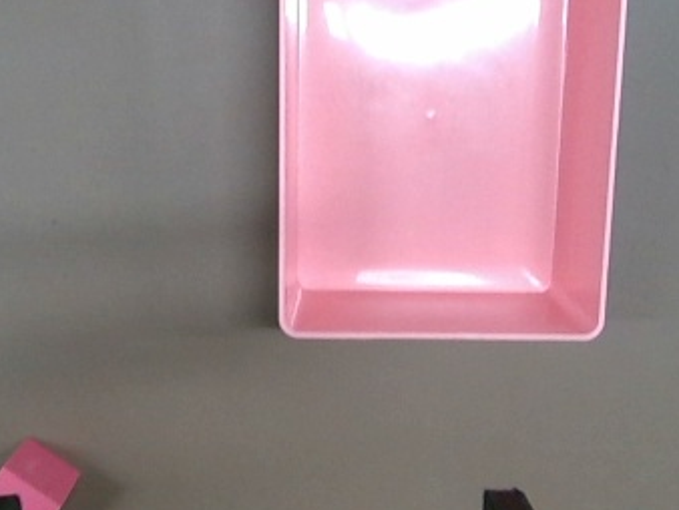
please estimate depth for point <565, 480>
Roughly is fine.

approx. 0.72 m

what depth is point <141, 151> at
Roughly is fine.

approx. 0.65 m

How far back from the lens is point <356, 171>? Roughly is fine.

approx. 0.65 m

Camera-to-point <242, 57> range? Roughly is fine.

approx. 0.63 m

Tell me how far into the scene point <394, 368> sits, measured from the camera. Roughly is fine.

approx. 0.69 m

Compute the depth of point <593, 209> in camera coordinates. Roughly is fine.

approx. 0.59 m

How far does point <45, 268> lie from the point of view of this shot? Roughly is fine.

approx. 0.67 m

